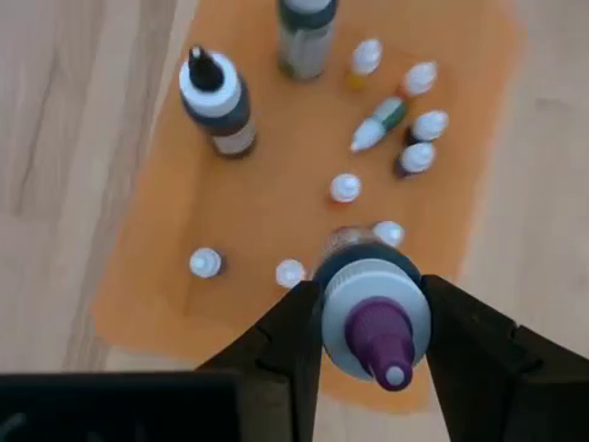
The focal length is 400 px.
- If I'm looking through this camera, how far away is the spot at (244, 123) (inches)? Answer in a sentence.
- That's 8.6 inches.
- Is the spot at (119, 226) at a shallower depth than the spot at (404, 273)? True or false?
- false
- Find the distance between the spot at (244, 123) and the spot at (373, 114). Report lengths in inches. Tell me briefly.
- Close to 3.8 inches.
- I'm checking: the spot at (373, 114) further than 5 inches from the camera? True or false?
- true
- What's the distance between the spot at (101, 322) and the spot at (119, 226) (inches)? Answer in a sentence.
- I'd say 2.5 inches.
